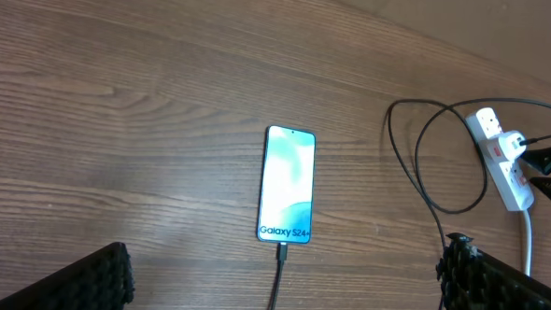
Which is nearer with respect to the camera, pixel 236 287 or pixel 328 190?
pixel 236 287

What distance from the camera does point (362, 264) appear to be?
0.445 m

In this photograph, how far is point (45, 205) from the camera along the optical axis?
0.320 metres

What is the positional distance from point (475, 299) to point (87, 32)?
1.487ft

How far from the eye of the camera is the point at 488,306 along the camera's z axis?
0.250 feet

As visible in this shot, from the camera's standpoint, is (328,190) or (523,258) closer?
(328,190)

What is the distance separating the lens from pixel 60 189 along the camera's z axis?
1.075 feet

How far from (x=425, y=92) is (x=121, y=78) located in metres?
0.520

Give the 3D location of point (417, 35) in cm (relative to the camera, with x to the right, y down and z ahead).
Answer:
(28.8, -24.3, 60.6)

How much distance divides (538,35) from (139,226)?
801 millimetres

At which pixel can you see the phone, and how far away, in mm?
(288, 183), 420 mm

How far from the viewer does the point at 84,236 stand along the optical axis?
327 mm

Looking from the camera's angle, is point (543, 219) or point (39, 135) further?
point (543, 219)

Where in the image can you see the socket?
(501, 161)

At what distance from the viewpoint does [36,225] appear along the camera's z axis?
313mm

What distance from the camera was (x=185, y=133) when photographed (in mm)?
391

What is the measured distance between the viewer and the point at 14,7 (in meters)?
0.350

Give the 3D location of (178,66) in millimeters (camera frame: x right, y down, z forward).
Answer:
(-130, -119, 407)

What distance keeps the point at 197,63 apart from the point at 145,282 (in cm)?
28.4
